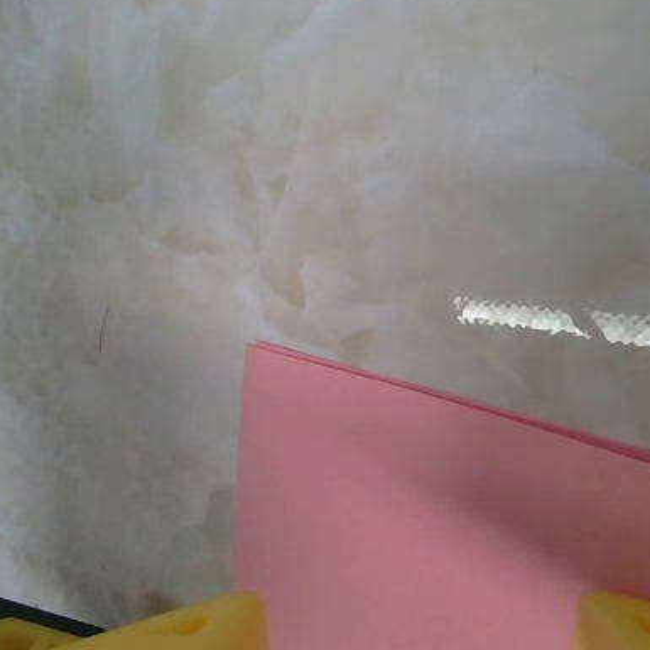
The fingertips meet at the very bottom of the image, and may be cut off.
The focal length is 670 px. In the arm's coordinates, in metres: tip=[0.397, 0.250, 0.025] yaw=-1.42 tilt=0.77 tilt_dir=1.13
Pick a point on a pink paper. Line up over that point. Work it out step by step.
Pink paper: at (427, 530)
Going straight down, the gripper lands at: (479, 593)
Error right in the image ~ -0.010 m
Error up in the image ~ 0.009 m
Image right, in the arm's axes = (cos(yaw), sin(yaw)) = (cos(-1.42), sin(-1.42)) = (0.150, -0.989)
Image up, in the arm's axes = (-sin(yaw), cos(yaw)) = (0.989, 0.150)
Move = error right * image right + error up * image up = -0.010 * (0.150, -0.989) + 0.009 * (0.989, 0.150) = (0.007, 0.011) m
New position = tip + move = (0.397, 0.250) + (0.007, 0.011) = (0.404, 0.261) m
Length of the move = sqrt(0.007**2 + 0.011**2) = 0.013 m
Lined up already (within 0.02 m)? 0.013 < 0.02, so yes
